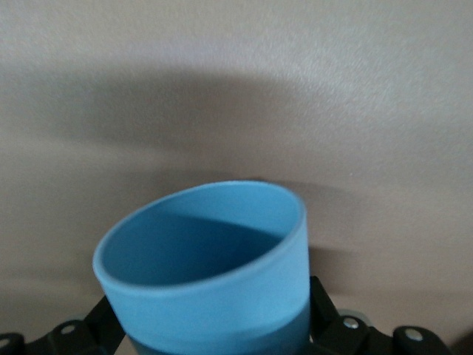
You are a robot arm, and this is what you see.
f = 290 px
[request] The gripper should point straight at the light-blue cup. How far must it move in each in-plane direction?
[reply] left 0.008 m / up 0.014 m
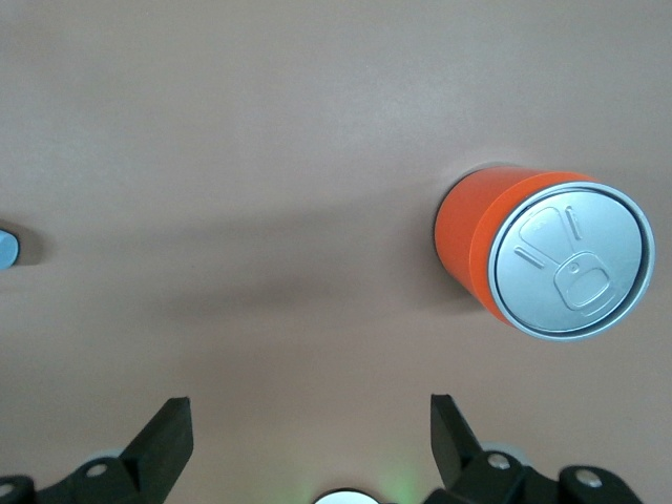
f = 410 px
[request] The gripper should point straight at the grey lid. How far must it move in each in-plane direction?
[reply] right 0.242 m / up 0.019 m
